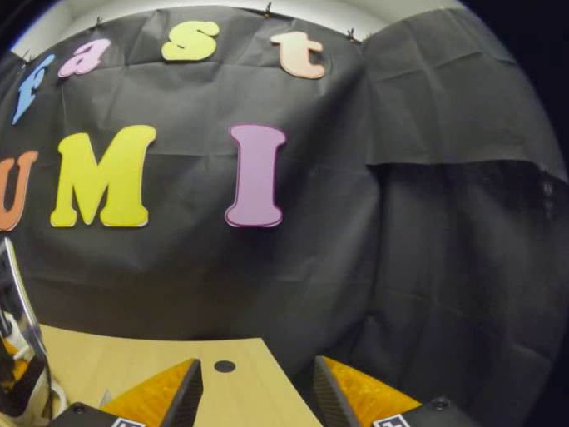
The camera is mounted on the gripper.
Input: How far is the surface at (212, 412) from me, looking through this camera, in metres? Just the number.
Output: 0.396
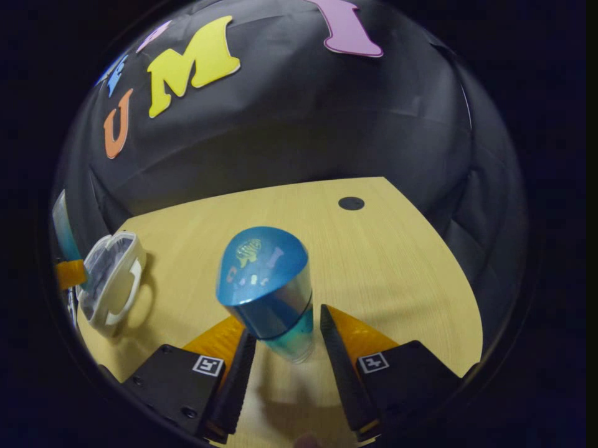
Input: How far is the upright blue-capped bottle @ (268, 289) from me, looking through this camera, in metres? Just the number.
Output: 0.070
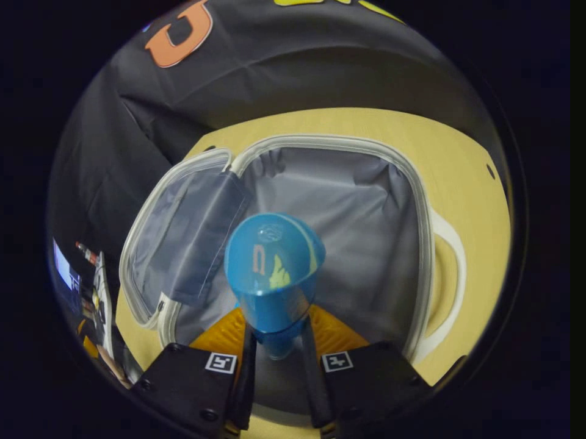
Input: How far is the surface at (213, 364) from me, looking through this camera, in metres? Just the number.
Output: 0.057
